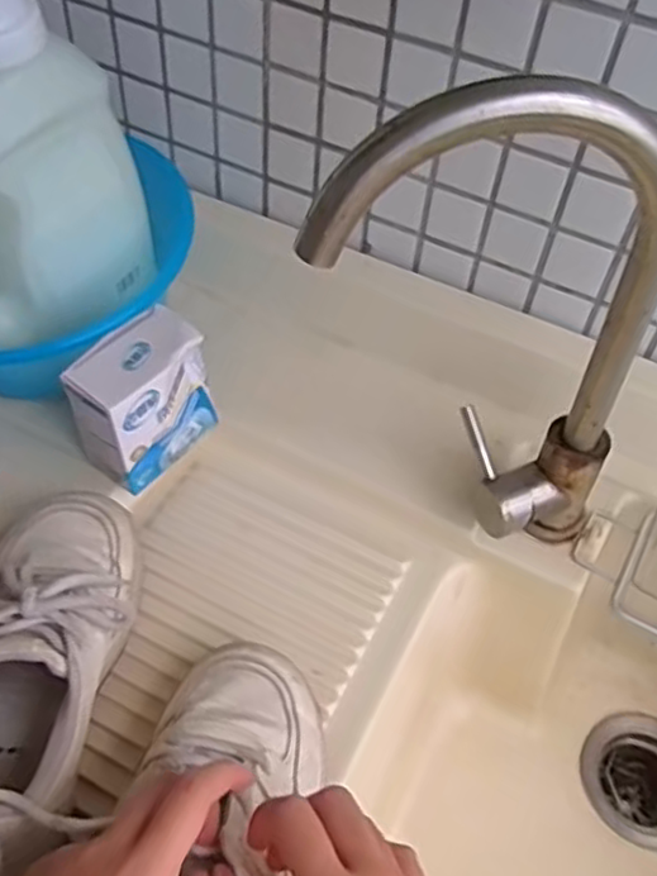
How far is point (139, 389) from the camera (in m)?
0.546
